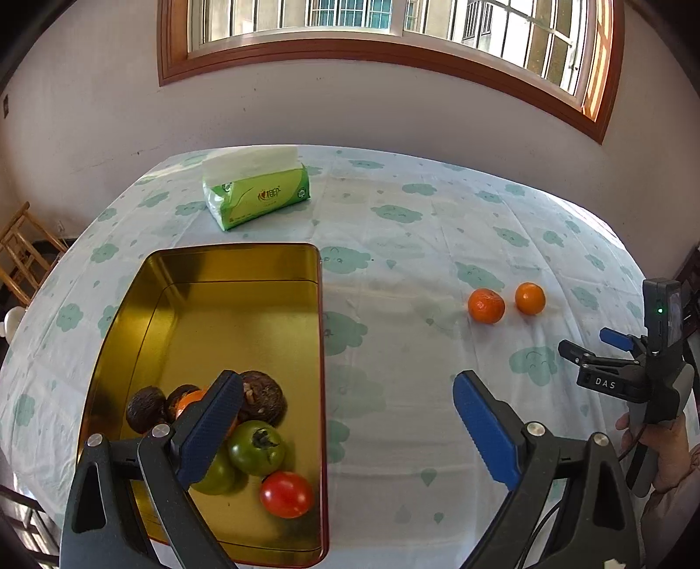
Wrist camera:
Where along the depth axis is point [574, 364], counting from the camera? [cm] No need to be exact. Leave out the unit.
22

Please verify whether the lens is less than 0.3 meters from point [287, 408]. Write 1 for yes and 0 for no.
1

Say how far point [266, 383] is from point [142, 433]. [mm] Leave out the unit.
107

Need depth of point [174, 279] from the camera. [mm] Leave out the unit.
243

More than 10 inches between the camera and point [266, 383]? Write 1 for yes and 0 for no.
0

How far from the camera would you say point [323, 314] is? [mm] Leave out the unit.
244

